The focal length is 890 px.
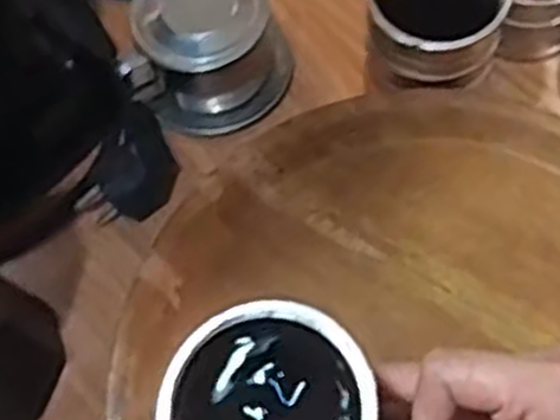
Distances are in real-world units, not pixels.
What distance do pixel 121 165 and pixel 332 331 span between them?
7.47 inches

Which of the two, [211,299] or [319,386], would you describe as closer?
[319,386]

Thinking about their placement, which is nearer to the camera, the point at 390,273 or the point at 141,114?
the point at 390,273

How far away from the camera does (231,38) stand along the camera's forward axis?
483mm

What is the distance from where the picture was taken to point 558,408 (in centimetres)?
31.1

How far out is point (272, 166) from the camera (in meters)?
0.443

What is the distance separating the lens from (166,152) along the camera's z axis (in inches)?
20.28

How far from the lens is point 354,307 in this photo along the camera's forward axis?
42.5cm

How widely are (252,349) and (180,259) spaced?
0.107 m

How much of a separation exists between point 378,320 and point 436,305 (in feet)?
0.092

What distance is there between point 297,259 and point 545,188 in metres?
0.133

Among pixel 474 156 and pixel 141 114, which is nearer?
pixel 474 156

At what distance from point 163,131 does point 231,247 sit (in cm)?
11.8

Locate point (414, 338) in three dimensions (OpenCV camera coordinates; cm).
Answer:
(6.3, 6.0, 41.5)

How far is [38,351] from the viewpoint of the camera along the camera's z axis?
0.450 metres

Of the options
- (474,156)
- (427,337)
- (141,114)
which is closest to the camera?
(427,337)

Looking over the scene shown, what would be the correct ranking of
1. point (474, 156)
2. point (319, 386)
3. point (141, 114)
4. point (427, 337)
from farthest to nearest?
point (141, 114)
point (474, 156)
point (427, 337)
point (319, 386)

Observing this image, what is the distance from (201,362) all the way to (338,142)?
6.37 inches

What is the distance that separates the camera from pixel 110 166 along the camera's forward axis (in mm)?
472

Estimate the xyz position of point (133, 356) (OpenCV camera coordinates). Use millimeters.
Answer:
(-63, 63, 403)

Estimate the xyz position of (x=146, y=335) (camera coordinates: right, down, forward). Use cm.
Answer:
(-5.9, 5.5, 41.0)

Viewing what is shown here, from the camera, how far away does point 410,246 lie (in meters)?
0.435

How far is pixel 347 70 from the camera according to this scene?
20.93 inches
